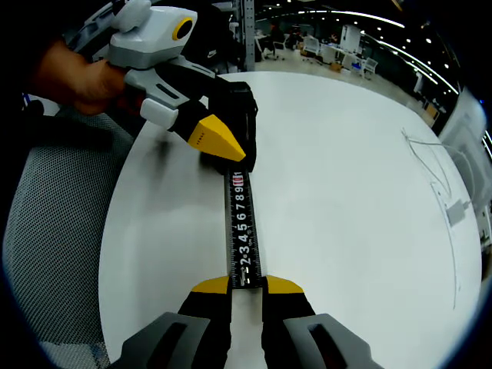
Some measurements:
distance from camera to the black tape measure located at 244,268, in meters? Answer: The depth is 0.109 meters.
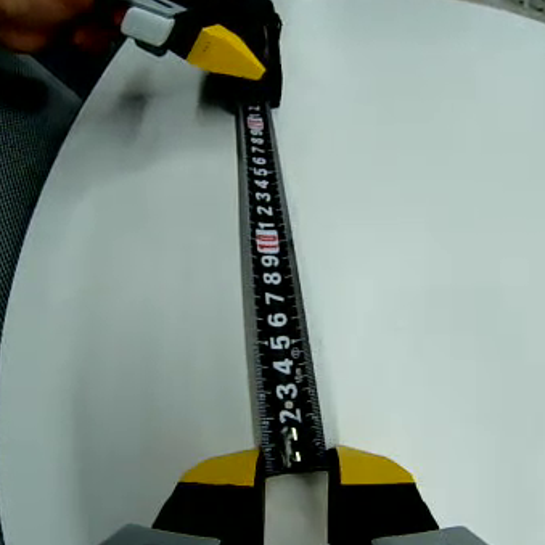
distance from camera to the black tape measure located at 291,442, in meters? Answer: The depth is 0.107 meters.
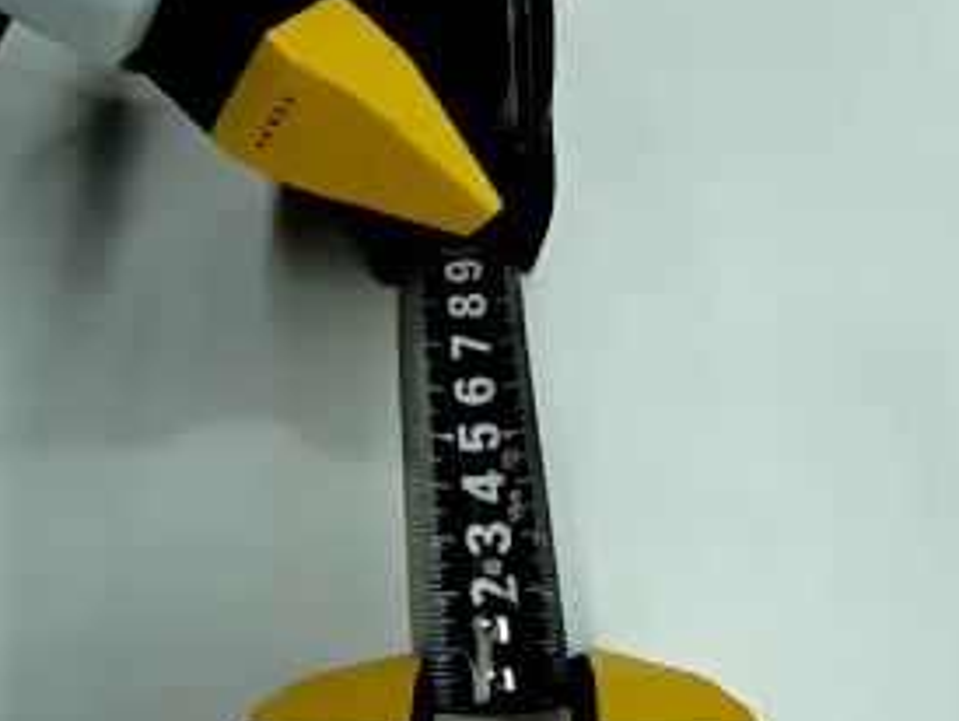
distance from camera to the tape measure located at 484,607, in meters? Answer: The depth is 0.110 meters.
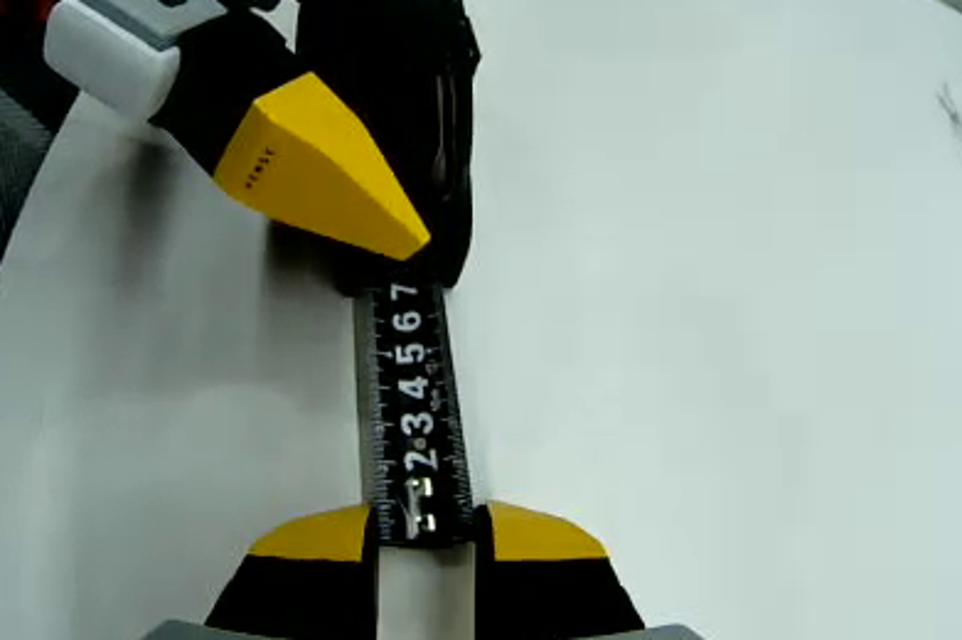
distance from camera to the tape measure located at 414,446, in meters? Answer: The depth is 0.115 meters.
